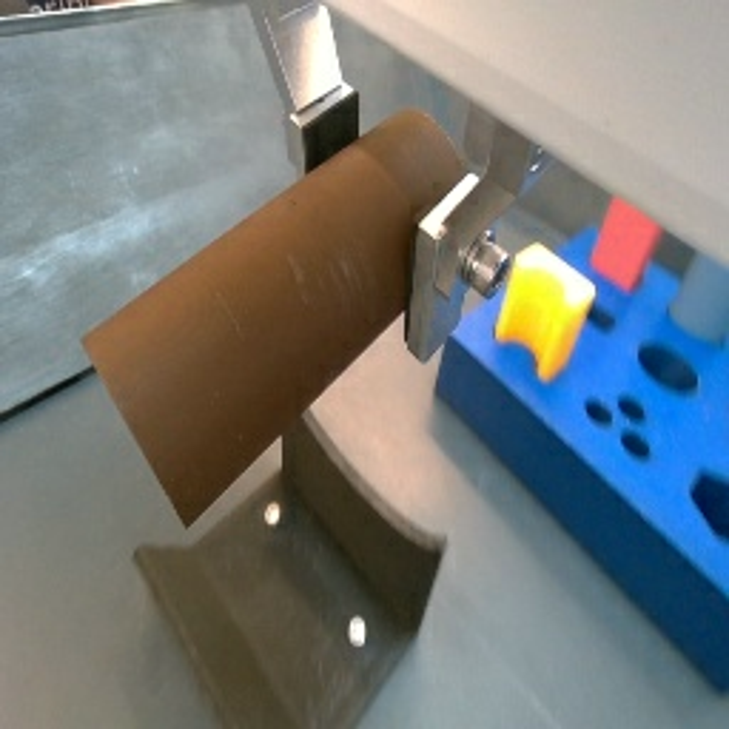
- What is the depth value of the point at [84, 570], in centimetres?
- 25.9 centimetres
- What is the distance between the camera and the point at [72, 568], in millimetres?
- 259 millimetres
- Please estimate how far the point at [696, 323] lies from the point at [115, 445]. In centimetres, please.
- 45.3 centimetres
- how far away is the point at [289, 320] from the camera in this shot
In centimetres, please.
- 10.9 centimetres
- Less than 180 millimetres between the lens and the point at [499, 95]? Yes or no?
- Yes
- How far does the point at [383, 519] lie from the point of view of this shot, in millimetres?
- 232 millimetres
